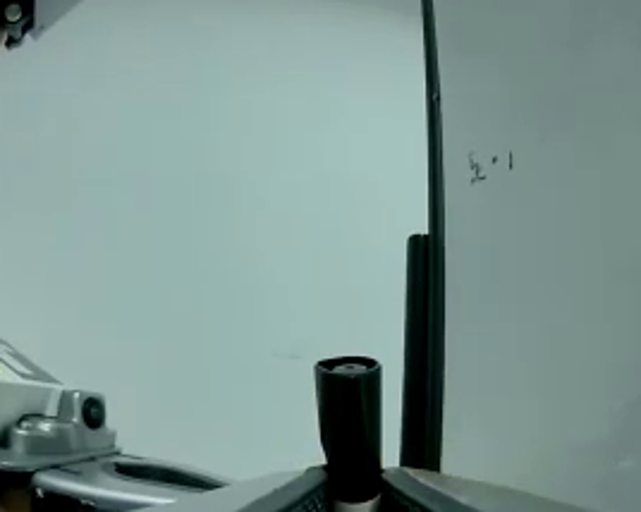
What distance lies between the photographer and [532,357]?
0.146 m

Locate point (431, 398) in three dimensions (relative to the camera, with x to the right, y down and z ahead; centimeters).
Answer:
(7.5, 9.6, 22.5)

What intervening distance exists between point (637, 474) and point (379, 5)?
219.9cm

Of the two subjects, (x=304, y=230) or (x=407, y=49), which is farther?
(x=407, y=49)

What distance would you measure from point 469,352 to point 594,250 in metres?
0.099

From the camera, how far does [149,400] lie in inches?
48.44

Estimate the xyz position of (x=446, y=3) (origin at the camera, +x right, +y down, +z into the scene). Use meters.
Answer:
(0.108, -0.228, 0.279)

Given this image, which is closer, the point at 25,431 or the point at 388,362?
the point at 25,431

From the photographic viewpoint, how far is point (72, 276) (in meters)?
1.253

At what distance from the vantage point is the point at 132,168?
4.481ft

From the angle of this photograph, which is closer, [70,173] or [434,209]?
[434,209]

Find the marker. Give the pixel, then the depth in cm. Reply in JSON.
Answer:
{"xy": [348, 474], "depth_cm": 9.1}

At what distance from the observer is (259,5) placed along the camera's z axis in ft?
5.301

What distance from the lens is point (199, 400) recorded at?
1264 mm

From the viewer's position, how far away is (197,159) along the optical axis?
142.0cm

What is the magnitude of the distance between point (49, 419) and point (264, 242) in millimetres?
1262

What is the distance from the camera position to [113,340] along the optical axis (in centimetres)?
124.3

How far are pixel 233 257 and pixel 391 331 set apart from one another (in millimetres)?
695
